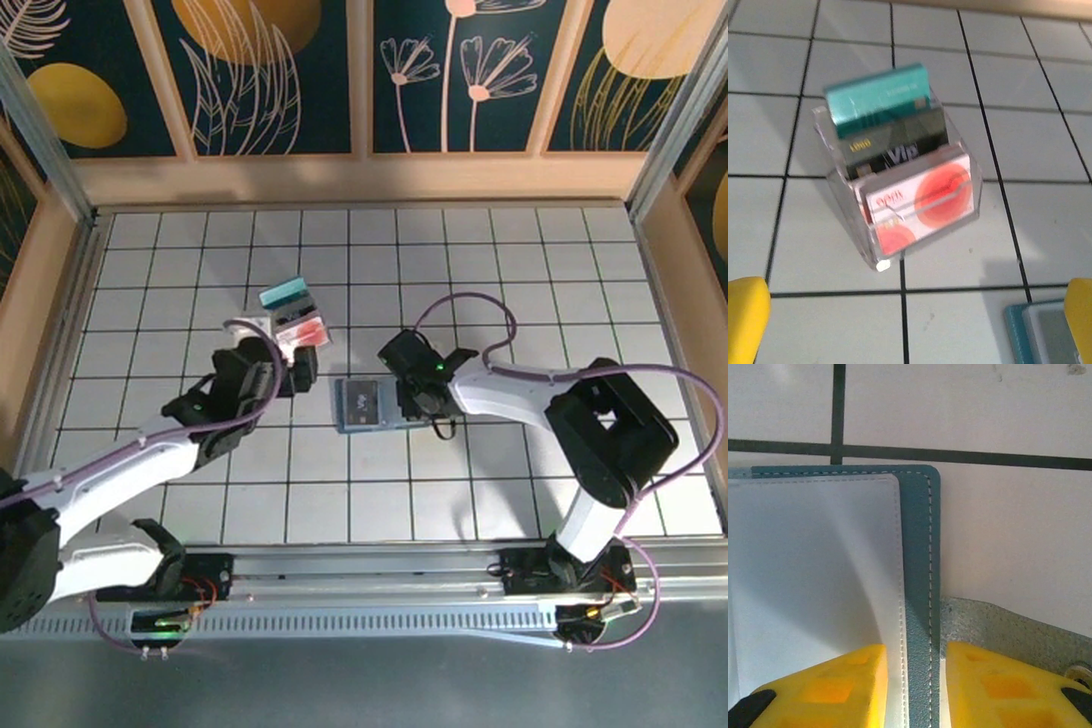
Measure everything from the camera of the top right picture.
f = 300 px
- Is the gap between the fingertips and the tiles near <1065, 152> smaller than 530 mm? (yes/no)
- yes
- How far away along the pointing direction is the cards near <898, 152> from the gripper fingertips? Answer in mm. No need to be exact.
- about 153 mm
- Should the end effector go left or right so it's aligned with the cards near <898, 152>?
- left
